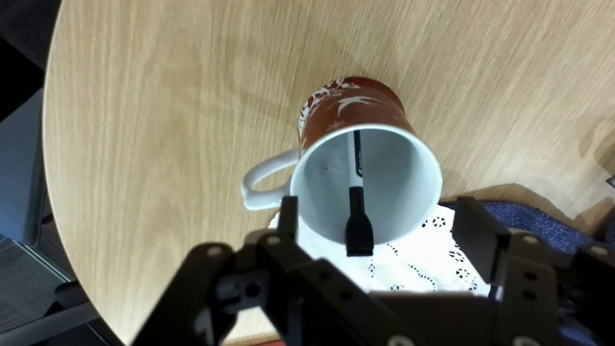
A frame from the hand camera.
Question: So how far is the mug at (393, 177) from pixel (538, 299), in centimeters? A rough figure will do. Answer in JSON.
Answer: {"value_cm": 19}

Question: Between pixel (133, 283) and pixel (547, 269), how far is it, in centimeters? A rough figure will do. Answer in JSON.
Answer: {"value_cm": 40}

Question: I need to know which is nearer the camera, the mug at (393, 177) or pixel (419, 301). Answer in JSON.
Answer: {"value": "pixel (419, 301)"}

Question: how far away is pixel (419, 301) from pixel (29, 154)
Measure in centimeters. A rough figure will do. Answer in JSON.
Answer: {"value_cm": 70}

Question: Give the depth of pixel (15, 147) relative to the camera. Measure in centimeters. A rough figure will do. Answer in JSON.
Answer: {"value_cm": 58}

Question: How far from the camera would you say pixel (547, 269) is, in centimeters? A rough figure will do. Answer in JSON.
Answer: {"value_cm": 10}

